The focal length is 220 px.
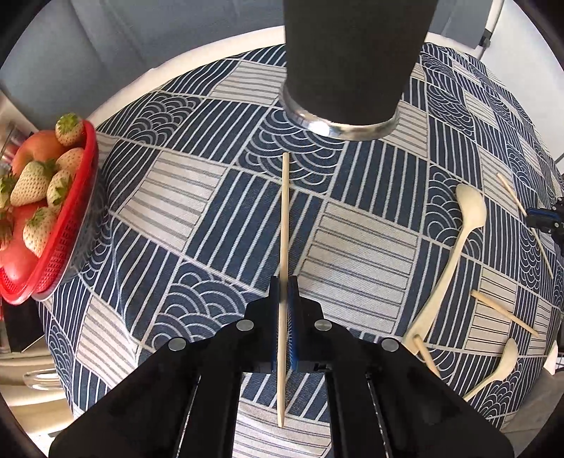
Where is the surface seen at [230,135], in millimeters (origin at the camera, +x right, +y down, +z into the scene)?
(-42, -78, 165)

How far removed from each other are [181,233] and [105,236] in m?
0.08

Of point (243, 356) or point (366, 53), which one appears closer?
point (243, 356)

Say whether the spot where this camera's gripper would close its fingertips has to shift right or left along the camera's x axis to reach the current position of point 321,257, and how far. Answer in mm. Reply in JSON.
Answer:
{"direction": "right", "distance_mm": 25}

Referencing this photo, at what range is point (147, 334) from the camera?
0.388 feet

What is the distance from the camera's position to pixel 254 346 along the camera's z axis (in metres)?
0.07

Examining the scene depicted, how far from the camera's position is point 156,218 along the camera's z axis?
146 millimetres

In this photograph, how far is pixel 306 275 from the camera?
12.9cm

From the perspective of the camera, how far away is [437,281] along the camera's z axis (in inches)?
4.79

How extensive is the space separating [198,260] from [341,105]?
14.8 centimetres

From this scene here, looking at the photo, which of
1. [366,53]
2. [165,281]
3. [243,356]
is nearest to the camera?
[243,356]

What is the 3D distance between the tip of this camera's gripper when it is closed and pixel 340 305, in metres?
0.04

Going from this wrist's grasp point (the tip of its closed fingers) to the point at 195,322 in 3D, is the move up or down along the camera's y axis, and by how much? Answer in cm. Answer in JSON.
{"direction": "down", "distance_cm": 2.5}

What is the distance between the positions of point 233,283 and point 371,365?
0.09 meters

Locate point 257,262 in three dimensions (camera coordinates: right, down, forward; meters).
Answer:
(-0.015, 0.021, 0.133)

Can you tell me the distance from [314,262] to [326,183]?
0.184ft

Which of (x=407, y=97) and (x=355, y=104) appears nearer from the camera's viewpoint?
(x=355, y=104)

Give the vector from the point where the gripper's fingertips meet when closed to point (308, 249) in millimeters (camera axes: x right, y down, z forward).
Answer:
(17, -22, 4)

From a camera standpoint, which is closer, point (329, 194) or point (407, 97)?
point (329, 194)

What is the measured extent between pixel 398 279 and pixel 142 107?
305 millimetres

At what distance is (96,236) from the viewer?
0.452 feet

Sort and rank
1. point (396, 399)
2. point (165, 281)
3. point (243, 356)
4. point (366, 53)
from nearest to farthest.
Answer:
point (396, 399) < point (243, 356) < point (366, 53) < point (165, 281)

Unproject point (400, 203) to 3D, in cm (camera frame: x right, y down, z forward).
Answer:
(8.7, -1.9, 14.1)

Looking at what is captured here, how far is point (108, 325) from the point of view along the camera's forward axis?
0.12 m

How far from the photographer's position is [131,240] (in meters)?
0.14

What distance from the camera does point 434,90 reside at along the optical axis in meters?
0.18

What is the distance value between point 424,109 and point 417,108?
0.44 inches
